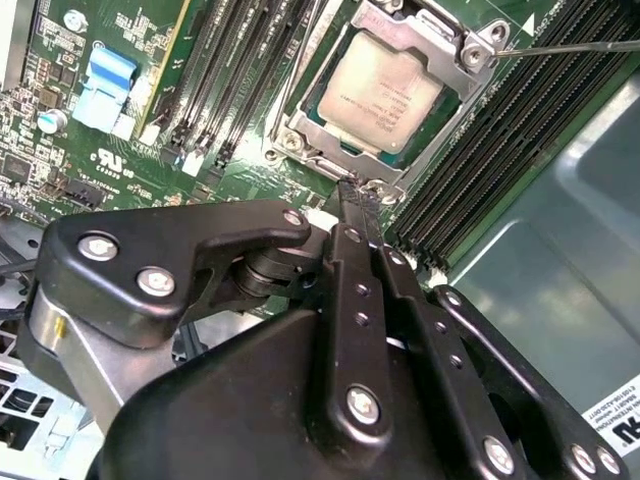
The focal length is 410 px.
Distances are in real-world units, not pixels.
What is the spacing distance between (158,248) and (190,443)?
0.038 meters

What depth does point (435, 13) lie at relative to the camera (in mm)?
156

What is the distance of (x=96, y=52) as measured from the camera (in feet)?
0.520

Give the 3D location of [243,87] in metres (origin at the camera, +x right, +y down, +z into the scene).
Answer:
(-0.033, -0.065, 0.170)

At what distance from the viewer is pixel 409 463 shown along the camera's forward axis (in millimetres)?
66

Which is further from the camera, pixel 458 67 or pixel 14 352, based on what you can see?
pixel 14 352

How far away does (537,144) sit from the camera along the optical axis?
0.187m

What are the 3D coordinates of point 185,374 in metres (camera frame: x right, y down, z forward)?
(-0.020, 0.021, 0.062)

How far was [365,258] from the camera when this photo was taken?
11.3 centimetres

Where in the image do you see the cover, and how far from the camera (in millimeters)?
(411, 27), 155 millimeters

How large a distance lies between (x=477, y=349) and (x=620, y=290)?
0.075m

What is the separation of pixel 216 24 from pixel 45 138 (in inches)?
3.82

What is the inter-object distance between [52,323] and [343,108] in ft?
0.446

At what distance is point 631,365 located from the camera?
0.425ft

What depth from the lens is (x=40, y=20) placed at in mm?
157

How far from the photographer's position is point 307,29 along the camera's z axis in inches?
6.22

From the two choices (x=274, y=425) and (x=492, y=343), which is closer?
(x=274, y=425)

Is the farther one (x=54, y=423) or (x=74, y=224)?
(x=54, y=423)
